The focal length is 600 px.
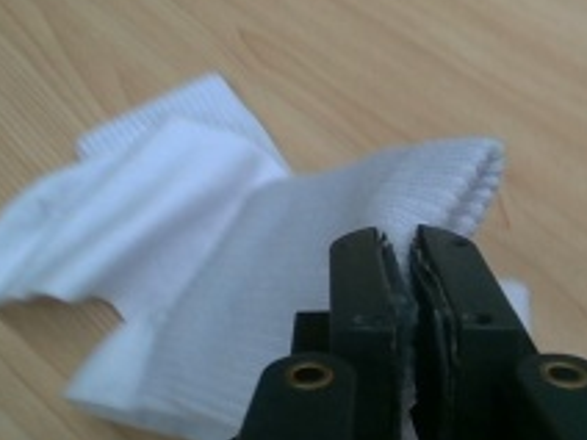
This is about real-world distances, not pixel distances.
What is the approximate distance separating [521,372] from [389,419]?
0.059 ft

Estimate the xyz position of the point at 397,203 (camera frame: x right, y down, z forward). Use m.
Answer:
(0.021, -0.003, 0.118)

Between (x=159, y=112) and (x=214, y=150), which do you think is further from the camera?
(x=159, y=112)

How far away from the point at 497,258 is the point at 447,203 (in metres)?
0.12

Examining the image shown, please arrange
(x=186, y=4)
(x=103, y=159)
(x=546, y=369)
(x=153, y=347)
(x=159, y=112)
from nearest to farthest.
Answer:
(x=546, y=369) < (x=153, y=347) < (x=103, y=159) < (x=159, y=112) < (x=186, y=4)

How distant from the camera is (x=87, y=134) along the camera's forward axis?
0.27 meters

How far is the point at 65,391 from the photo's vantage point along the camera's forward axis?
21.6cm

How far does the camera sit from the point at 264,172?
234 mm

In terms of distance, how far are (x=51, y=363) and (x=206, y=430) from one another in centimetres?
7.0

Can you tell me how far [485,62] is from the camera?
269mm

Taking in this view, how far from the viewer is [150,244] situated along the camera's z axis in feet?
0.71

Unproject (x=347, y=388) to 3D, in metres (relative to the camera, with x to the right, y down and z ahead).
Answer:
(0.006, 0.019, 0.068)

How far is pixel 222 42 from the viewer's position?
0.29 metres

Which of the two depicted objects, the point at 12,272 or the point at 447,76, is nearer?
the point at 12,272

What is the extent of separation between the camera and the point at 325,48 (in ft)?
0.93

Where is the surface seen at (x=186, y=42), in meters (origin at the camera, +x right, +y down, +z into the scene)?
(-0.049, -0.083, 0.291)

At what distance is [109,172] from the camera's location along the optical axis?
9.01 inches

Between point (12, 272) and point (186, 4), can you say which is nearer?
point (12, 272)

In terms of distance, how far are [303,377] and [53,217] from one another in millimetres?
184

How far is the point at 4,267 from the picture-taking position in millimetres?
229

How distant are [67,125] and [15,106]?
0.03 m

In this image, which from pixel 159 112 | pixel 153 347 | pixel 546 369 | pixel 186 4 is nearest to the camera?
pixel 546 369

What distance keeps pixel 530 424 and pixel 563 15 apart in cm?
26.7
